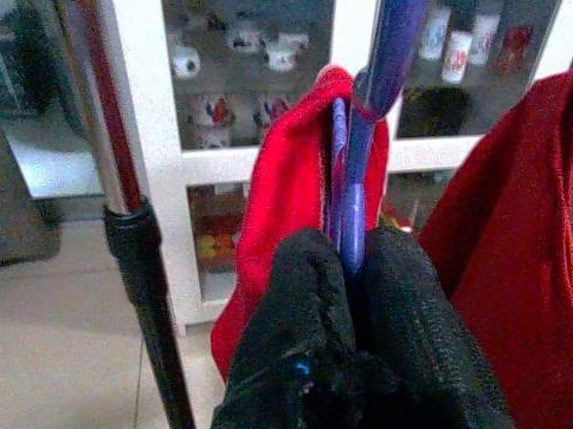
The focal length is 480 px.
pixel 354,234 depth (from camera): 8.5 cm
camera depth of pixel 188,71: 72.7 cm
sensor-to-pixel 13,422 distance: 88.3 cm
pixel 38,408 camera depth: 90.2 cm
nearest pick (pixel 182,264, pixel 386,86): Pixel 386,86
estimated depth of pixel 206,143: 77.8 cm
